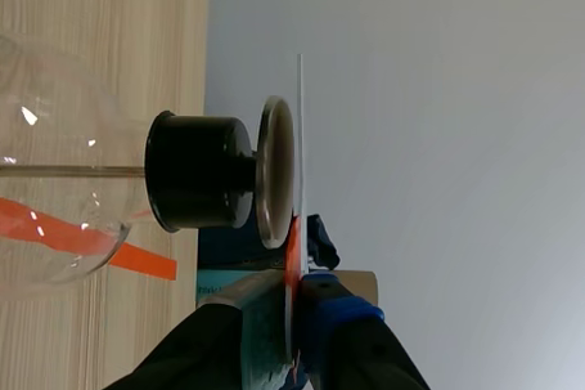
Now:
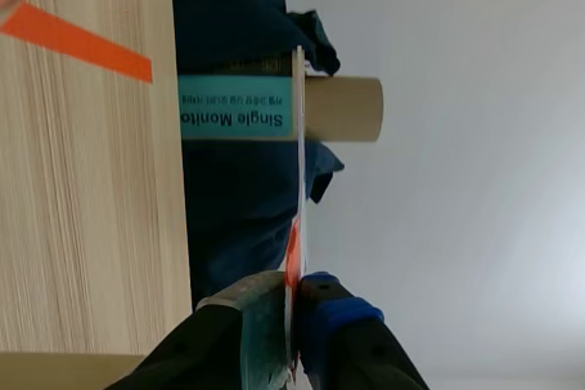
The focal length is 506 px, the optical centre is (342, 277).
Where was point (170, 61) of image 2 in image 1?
[192, 259]
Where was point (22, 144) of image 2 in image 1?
[65, 341]
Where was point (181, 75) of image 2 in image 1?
[200, 269]
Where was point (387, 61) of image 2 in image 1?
[382, 249]
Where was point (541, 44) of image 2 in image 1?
[519, 237]
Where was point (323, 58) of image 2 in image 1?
[324, 256]
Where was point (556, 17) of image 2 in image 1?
[528, 215]
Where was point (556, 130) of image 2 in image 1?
[541, 310]
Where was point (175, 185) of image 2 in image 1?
hidden
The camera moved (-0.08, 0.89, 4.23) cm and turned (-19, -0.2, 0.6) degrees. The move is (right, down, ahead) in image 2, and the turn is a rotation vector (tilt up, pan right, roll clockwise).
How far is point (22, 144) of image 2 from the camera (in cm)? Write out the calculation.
In image 1: (65, 341)
Lens distortion: small
Without the rotation = (65, 341) rotated by (19, 0.2, -0.6) degrees = (64, 174)
Shift in x = 64 − 22 = 42 px
Pixels from centre = 64 − 342 = -278 px
Depth = (focal length × move right − pixels from centre × move ahead) / shift = (506 × (-0.08) − (-278) × 4.23) / 42 = (-40.48 − (-1175.94)) / 42 = 1135.46 / 42 = 27.0 cm
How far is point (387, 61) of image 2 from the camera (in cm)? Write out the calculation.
In image 1: (382, 249)
Lens distortion: small
Without the rotation = (382, 249) rotated by (19, 0.2, -0.6) degrees = (386, 70)
Shift in y = 70 − 61 = 9 px, too small to triangulate
Depth by eye ≈ 112.5 cm
